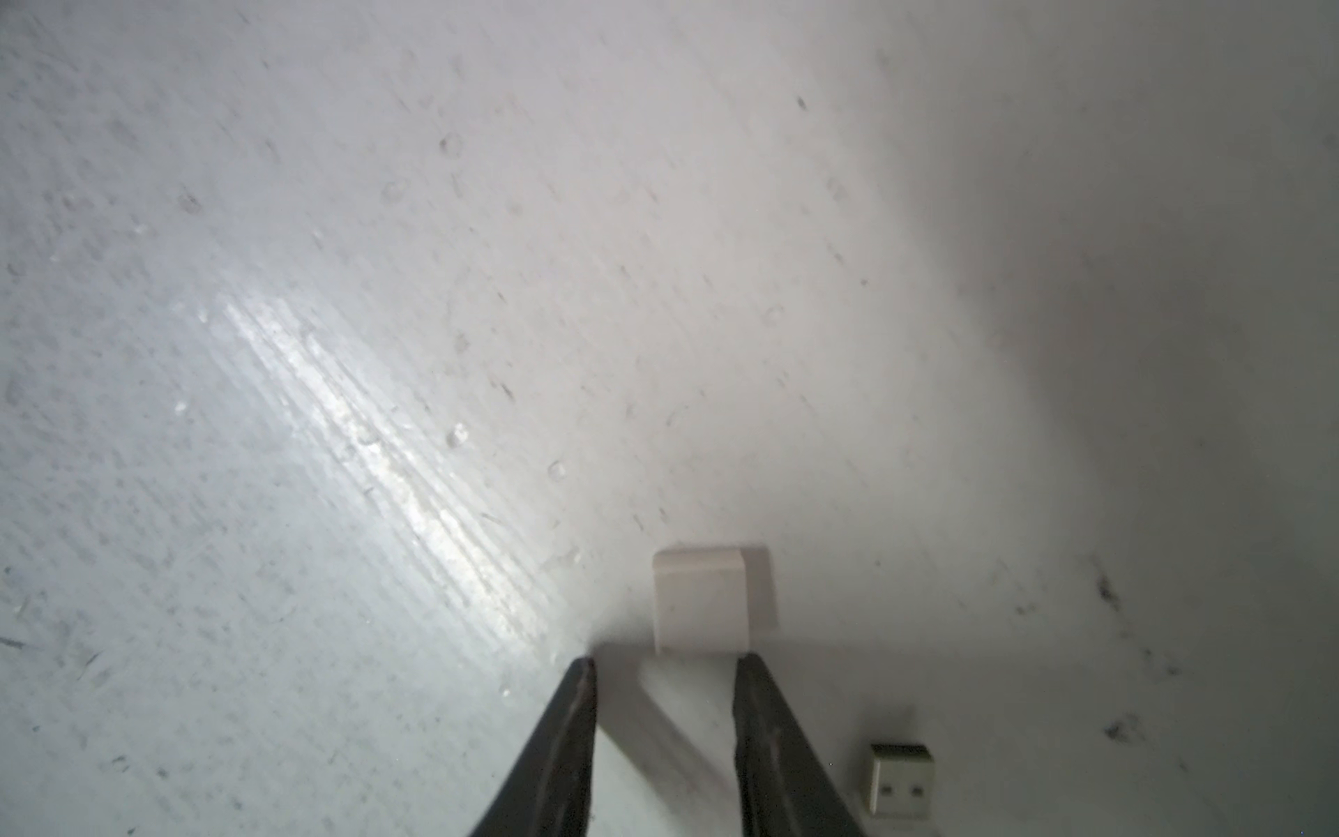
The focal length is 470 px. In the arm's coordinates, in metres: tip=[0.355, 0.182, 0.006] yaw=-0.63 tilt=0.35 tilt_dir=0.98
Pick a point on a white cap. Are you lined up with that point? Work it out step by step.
White cap: pixel (699, 601)
Going straight down, the gripper lands at: (668, 678)
Error right in the image ≈ 0.006 m
Error up in the image ≈ 0.018 m
Image right, in the arm's axes = (cos(yaw), sin(yaw)) = (cos(-0.63), sin(-0.63)) = (0.808, -0.589)
Image up, in the arm's axes = (-sin(yaw), cos(yaw)) = (0.589, 0.808)
Move = error right × image right + error up × image up = 0.006 × (0.808, -0.589) + 0.018 × (0.589, 0.808) = (0.015, 0.011) m
Goal = tip + move = (0.355, 0.182) + (0.015, 0.011) = (0.370, 0.193) m
Distance to move = √(0.015² + 0.011²) = 0.019 m
Lined up (within 0.02 m)? 0.019 < 0.02, so yes
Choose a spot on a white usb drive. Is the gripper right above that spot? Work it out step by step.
White usb drive: pixel (899, 779)
Going straight down, the gripper lands at: (668, 678)
Error right in the image ≈ 0.047 m
Error up in the image ≈ -0.017 m
Image right, in the arm's axes = (cos(yaw), sin(yaw)) = (cos(-0.63), sin(-0.63)) = (0.808, -0.589)
Image up, in the arm's axes = (-sin(yaw), cos(yaw)) = (0.589, 0.808)
Move = error right × image right + error up × image up = 0.047 × (0.808, -0.589) + (-0.017) × (0.589, 0.808) = (0.028, -0.041) m
Goal = tip + move = (0.355, 0.182) + (0.028, -0.041) = (0.383, 0.141) m
Distance to move = √(0.028² + (-0.041)²) = 0.050 m
Lined up (within 0.02 m)? 0.050 ≥ 0.02, so no
